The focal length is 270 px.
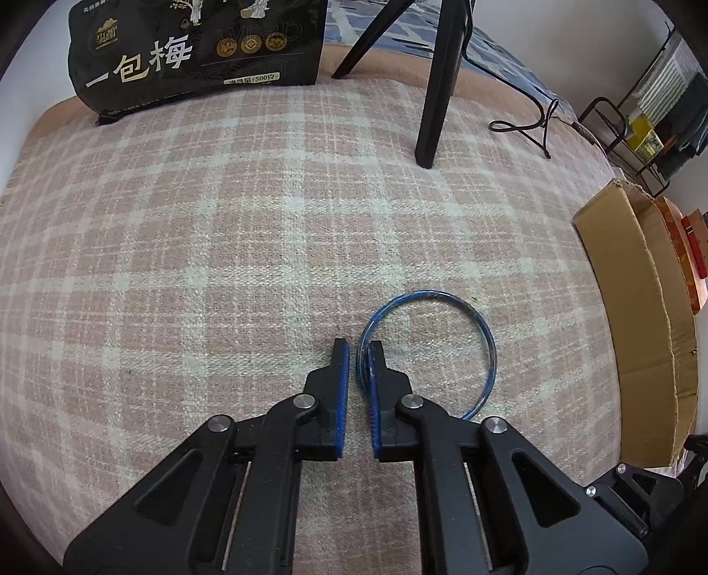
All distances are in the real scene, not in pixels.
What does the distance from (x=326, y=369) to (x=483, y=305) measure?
0.300ft

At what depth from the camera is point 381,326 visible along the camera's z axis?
0.12 m

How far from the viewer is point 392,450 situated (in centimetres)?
6.7

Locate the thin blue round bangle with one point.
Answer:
[487, 335]

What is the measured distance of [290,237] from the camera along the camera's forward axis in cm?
13.1

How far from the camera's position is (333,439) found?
0.07 meters

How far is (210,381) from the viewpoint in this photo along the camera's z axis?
0.324 feet

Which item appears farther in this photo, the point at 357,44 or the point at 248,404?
the point at 357,44

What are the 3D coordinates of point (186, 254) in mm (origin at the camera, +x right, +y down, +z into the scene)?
(-84, -12, 117)

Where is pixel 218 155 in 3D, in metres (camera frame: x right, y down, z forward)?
(-0.086, -0.078, 0.144)

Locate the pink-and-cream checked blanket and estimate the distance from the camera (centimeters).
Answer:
(221, 265), 11.9 centimeters

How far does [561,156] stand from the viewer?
0.778 feet

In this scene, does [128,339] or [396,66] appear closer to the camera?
[128,339]

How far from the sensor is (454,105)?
0.707 ft

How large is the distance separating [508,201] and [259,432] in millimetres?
203

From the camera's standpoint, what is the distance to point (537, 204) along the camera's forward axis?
7.18 inches

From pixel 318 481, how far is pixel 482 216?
0.17 meters

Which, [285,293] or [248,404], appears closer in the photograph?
[248,404]

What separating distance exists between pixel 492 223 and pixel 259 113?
180mm
